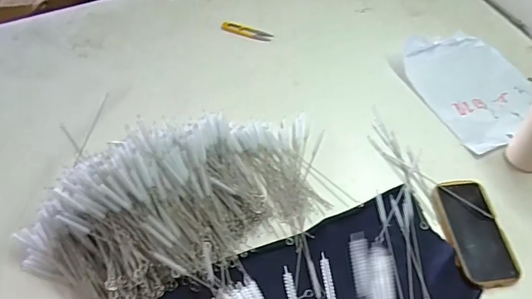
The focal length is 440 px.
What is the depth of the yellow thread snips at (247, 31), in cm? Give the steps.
Edge pixels: (221, 24), (271, 39)
Physical size parallel to the image plane ≈ 11.7 cm
Size in pixels = √((271 - 221)² + (39 - 24)²) = 52 px
Distance = focal length · physical size / size in pixels = 440 · 11.7 / 52 = 99.0 cm
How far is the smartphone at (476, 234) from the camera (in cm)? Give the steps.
Edge pixels: (449, 181), (498, 287)
Physical size parallel to the image plane ≈ 17.9 cm
Size in pixels = √((498 - 449)² + (287 - 181)²) = 117 px
Distance = focal length · physical size / size in pixels = 440 · 17.9 / 117 = 67.3 cm
